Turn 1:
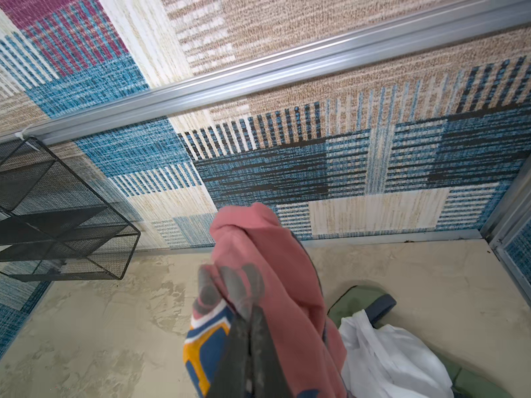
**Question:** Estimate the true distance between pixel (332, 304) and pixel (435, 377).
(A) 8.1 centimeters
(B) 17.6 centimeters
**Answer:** (B) 17.6 centimeters

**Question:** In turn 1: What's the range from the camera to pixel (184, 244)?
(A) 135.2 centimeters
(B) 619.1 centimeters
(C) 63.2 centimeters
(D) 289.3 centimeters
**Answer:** (C) 63.2 centimeters

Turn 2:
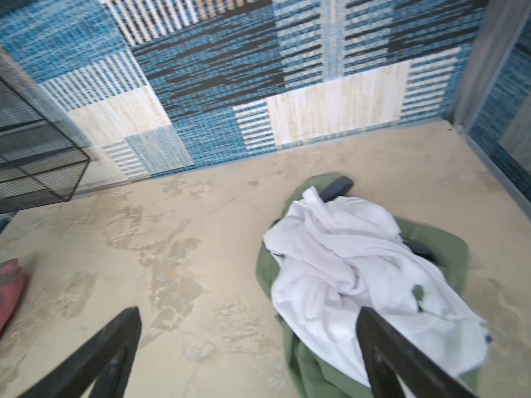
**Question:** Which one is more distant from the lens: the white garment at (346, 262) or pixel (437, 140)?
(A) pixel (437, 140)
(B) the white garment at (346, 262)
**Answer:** (A) pixel (437, 140)

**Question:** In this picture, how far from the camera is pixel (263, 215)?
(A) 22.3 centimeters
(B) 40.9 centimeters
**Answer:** (B) 40.9 centimeters

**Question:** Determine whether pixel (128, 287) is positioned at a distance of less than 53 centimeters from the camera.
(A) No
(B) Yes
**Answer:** (B) Yes

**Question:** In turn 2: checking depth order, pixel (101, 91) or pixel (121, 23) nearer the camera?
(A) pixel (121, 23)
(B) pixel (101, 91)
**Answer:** (A) pixel (121, 23)

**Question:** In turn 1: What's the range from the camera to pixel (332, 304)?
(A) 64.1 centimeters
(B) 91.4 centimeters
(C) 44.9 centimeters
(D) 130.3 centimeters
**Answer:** (C) 44.9 centimeters

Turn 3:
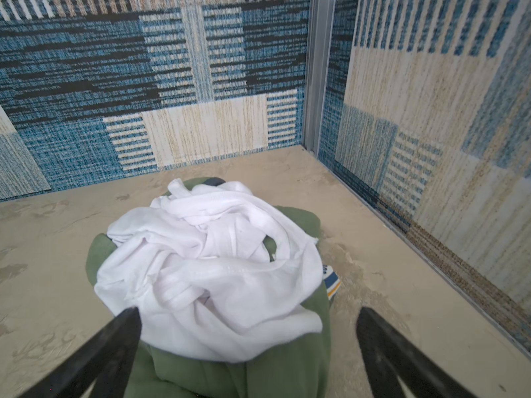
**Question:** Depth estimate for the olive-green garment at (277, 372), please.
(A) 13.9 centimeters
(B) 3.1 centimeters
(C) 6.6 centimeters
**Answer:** (A) 13.9 centimeters

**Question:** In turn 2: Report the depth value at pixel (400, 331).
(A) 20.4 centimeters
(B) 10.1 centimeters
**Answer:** (A) 20.4 centimeters

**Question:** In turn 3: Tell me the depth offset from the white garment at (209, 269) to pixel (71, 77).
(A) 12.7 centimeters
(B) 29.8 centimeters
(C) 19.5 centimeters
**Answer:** (C) 19.5 centimeters

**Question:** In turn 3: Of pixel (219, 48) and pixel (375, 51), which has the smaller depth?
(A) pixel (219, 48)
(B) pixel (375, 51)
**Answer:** (B) pixel (375, 51)

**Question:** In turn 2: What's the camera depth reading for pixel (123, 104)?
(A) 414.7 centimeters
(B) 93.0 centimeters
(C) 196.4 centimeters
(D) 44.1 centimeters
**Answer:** (D) 44.1 centimeters

